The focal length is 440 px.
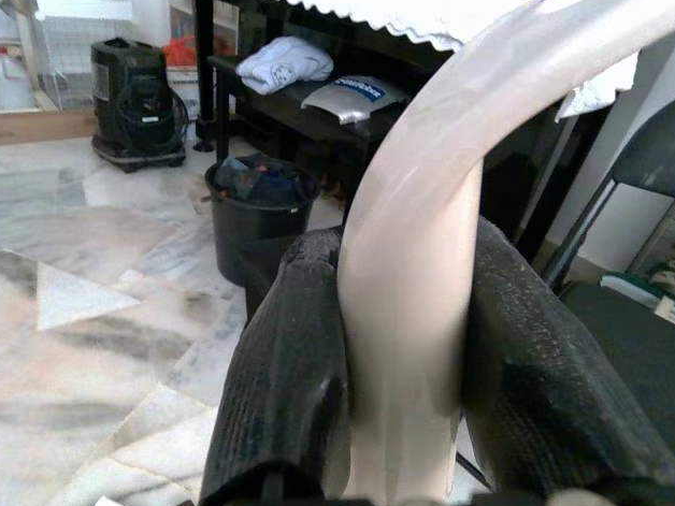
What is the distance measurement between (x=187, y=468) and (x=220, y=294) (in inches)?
17.33

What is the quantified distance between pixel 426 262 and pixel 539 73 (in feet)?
0.169

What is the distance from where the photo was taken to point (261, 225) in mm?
996

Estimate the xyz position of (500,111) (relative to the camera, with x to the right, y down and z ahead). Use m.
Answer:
(0.031, -0.027, 0.082)

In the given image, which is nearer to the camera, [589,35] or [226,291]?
[589,35]

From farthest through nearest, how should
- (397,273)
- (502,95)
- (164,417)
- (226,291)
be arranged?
(226,291), (164,417), (502,95), (397,273)

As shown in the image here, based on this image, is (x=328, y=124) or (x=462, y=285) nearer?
(x=462, y=285)

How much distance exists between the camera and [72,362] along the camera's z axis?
2.890ft

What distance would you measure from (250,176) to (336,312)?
1030 mm

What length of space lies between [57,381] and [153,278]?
33.2cm

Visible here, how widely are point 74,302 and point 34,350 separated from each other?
0.144m

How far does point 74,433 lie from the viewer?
0.774 meters

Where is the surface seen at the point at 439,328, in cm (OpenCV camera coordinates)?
(1.5, 1.1, 6.3)

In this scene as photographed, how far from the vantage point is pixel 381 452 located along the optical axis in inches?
3.08

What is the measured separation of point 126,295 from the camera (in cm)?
104.7

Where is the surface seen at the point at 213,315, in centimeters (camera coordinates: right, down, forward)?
(-29.7, 14.9, 104.5)

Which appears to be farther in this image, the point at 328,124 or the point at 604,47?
the point at 328,124

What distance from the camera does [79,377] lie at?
859 millimetres

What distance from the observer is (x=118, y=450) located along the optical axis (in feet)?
2.501

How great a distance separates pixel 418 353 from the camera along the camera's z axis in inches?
2.62

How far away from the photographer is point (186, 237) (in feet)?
4.188

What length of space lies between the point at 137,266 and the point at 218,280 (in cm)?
21.6

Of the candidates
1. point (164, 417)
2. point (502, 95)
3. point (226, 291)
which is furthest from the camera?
point (226, 291)
